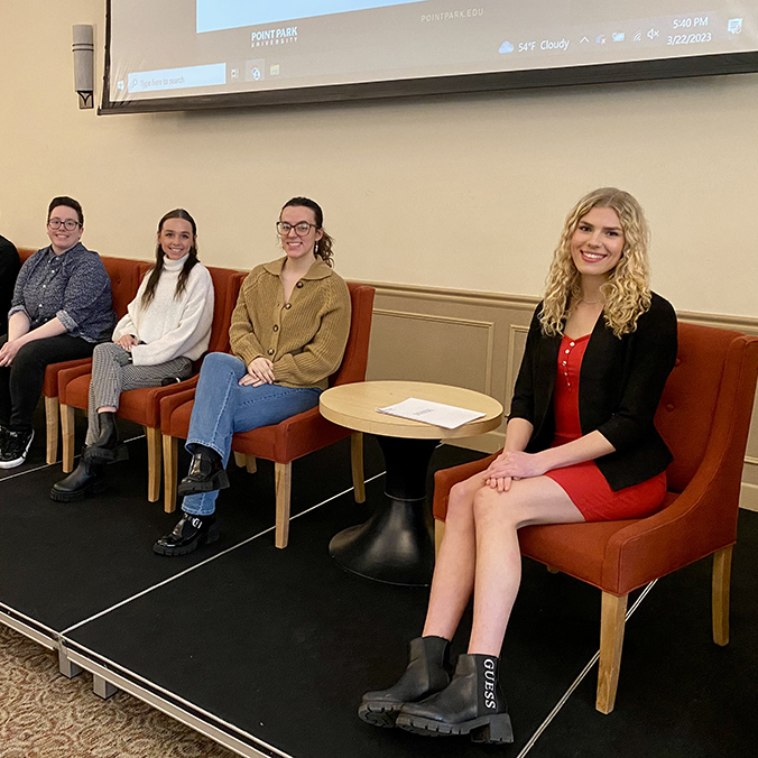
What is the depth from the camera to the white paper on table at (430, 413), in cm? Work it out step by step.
Edge pixels: (376, 410), (485, 416)
Actual size across the line of sight ≈ 33.1 cm
Size in pixels = √((485 - 376)² + (416 - 410)²) = 109 px
Focal length ≈ 860 px
Distance from the camera = focal length · actual size / size in pixels = 860 · 33.1 / 109 = 261.2 cm
